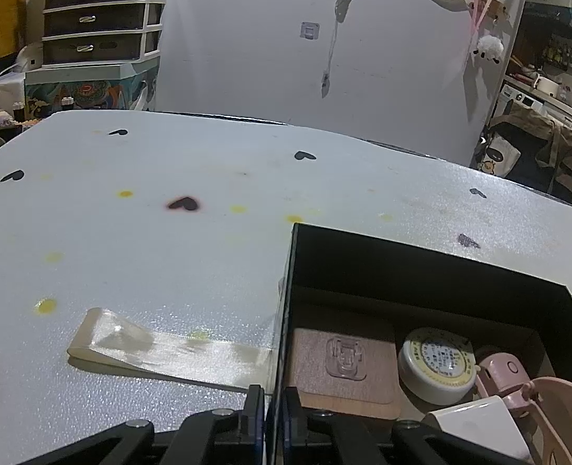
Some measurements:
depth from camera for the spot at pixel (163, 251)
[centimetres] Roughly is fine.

29

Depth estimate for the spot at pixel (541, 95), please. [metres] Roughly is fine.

2.30

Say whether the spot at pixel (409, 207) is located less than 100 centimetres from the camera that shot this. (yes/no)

Yes

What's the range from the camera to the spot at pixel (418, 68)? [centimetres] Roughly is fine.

116

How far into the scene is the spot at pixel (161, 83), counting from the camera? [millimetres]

1217

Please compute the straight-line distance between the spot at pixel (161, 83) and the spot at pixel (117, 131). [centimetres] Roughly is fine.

84

